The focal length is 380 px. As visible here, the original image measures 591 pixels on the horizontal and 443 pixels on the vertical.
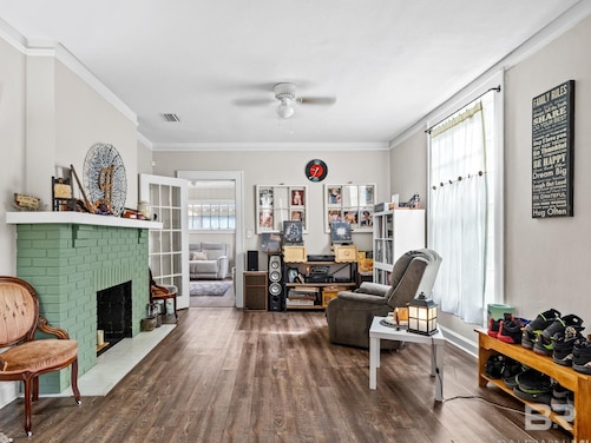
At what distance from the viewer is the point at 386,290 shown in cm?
427

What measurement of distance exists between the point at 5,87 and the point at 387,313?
12.4 ft

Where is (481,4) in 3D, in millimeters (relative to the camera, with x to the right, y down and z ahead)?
(1174, -1381, 2583)

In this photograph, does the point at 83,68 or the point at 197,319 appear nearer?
the point at 83,68

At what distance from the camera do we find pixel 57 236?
2.67 m

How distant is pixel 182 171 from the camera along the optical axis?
613 cm

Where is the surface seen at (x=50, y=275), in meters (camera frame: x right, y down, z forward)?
(-1.79, 0.39, 2.67)

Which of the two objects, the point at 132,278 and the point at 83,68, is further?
the point at 132,278

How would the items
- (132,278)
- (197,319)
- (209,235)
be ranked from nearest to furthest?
1. (132,278)
2. (197,319)
3. (209,235)

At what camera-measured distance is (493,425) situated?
2425 mm

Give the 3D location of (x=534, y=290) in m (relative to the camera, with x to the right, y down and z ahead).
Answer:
(1.79, 0.52, 3.03)

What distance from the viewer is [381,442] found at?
7.16 ft

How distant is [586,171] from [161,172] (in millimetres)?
5401

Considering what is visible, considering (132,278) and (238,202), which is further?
(238,202)

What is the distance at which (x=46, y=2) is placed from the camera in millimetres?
2334

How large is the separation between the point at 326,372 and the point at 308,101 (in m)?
2.81

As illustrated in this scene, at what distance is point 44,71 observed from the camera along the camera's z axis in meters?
2.81

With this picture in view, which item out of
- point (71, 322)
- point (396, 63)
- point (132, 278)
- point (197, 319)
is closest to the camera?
point (71, 322)

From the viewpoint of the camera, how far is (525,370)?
2.74 metres

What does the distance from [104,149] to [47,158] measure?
0.94 m

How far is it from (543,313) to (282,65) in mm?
2723

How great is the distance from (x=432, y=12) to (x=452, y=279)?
2584 millimetres

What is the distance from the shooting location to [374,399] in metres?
2.74
